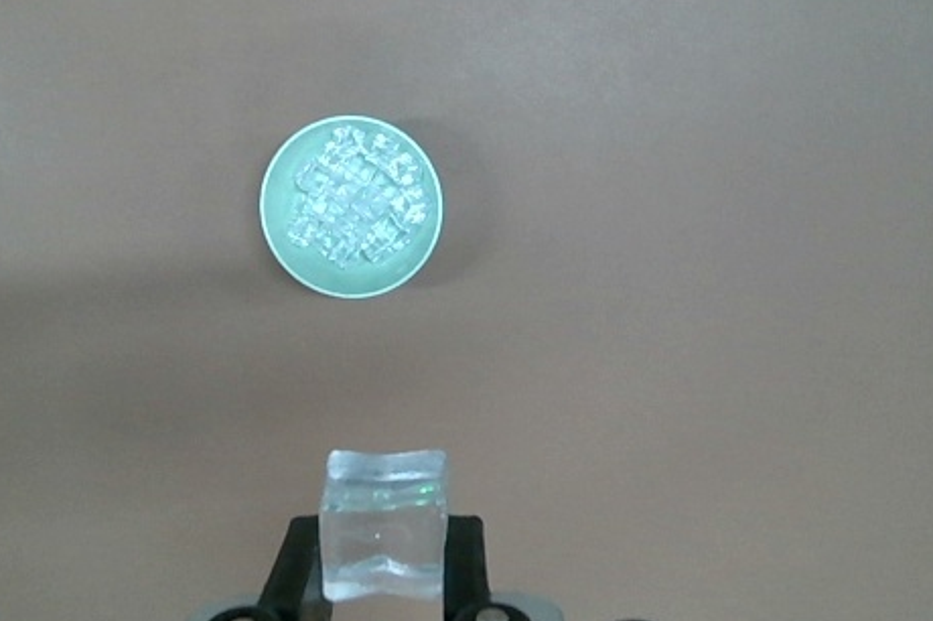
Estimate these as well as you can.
1. Suppose the robot's fingers can barely span the pale green bowl @ (366,279). Would they span the ice cube @ (384,508)?
yes
2. Would the claim that the pale green bowl @ (366,279) is larger than the ice cube @ (384,508) be incorrect for the real objects?
no
